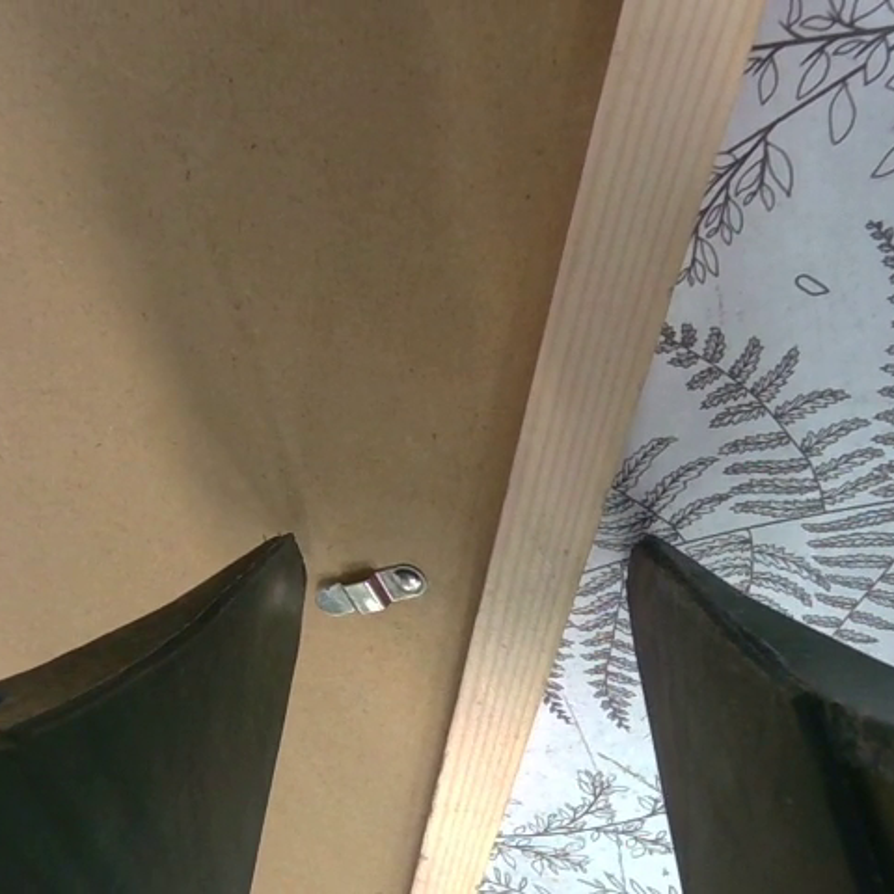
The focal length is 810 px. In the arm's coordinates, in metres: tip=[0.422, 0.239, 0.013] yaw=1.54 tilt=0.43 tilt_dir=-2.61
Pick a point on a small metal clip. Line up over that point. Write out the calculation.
Small metal clip: at (358, 596)
Spot straight below the gripper: (465, 548)
Error right in the image ≈ -0.023 m
Error up in the image ≈ -0.015 m
Image right, in the arm's axes = (cos(yaw), sin(yaw)) = (cos(1.54), sin(1.54)) = (0.031, 1.000)
Image up, in the arm's axes = (-sin(yaw), cos(yaw)) = (-1.000, 0.031)
Move = error right · image right + error up · image up = -0.023 · (0.031, 1.000) + (-0.015) · (-1.000, 0.031) = (0.014, -0.023) m
New position = tip + move = (0.422, 0.239) + (0.014, -0.023) = (0.436, 0.216) m
Length of the move = √(0.014² + (-0.023)²) = 0.027 m
Lined up before moving (within 0.02 m)? 0.027 ≥ 0.02, so no
